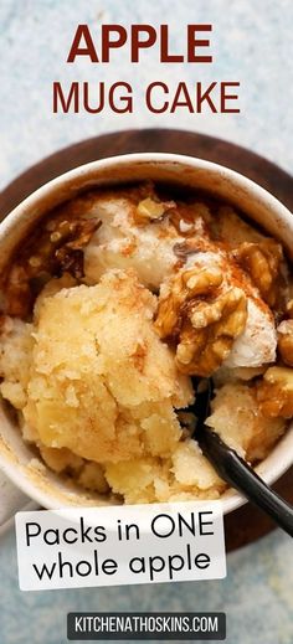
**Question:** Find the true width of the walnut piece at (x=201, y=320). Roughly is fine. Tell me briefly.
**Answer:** Roughly 1 inch.

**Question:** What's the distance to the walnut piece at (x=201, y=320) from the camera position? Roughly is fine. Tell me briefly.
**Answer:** Depth: 15 inches.

